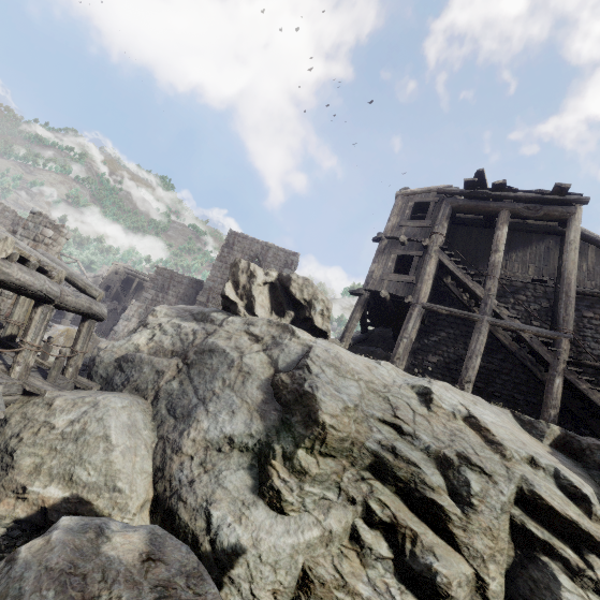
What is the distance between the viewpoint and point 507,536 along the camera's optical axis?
278 inches

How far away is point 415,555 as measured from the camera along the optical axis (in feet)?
20.8

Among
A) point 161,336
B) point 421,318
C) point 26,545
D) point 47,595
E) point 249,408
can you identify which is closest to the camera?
point 47,595

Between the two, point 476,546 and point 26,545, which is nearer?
point 26,545

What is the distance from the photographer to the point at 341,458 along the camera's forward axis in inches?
286

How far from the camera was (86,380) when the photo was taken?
10.5 m

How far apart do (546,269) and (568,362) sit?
495 centimetres

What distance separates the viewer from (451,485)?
23.3 feet

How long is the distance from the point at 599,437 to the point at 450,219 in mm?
9925

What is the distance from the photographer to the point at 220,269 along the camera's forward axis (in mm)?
26496

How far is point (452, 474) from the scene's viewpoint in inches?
284

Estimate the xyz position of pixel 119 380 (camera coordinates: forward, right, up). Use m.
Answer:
(10.31, -5.51, -2.44)

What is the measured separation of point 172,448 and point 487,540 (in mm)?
6454

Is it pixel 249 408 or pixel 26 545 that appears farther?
pixel 249 408

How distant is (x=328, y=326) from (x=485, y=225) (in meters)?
10.3

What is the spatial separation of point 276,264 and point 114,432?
67.4ft

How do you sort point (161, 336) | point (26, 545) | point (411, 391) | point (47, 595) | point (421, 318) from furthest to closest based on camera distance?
1. point (421, 318)
2. point (161, 336)
3. point (411, 391)
4. point (26, 545)
5. point (47, 595)

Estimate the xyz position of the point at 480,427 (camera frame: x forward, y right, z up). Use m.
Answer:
(8.26, 4.12, -2.92)

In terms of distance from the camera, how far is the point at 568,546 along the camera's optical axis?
6.85 m

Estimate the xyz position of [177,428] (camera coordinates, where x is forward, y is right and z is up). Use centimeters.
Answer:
(815, -292, -304)

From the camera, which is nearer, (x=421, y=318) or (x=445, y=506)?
(x=445, y=506)

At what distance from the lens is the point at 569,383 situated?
1150cm

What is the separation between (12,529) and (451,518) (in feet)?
25.6
